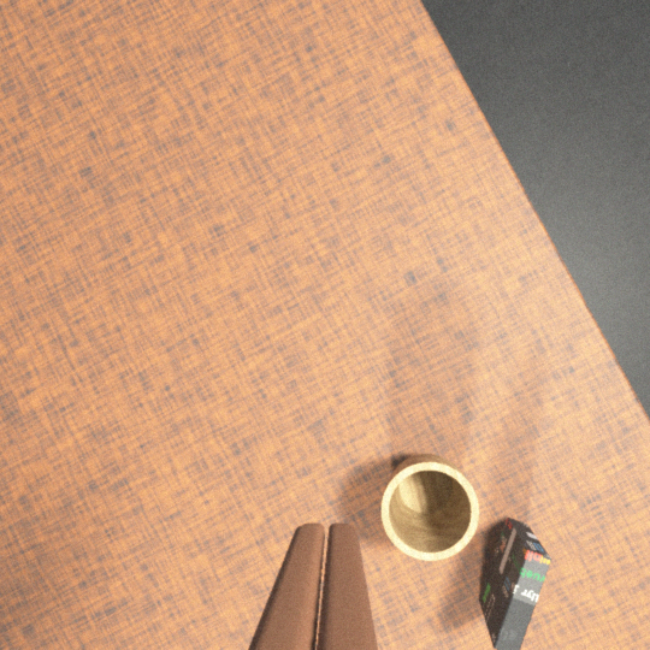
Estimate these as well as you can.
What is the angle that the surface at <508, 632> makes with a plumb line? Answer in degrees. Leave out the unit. 89
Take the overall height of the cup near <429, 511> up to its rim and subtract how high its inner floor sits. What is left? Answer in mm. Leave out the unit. 76
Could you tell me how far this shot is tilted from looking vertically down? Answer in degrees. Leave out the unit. 6
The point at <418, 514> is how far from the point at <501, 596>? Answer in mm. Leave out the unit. 84
